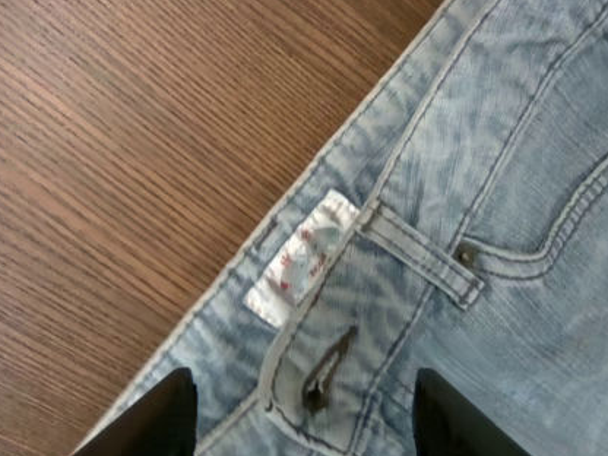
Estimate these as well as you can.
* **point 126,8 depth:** 15 cm.
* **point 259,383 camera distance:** 17 cm.
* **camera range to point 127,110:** 16 cm.
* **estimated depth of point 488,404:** 20 cm.
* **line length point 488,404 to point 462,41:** 15 cm.
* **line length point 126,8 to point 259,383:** 14 cm.
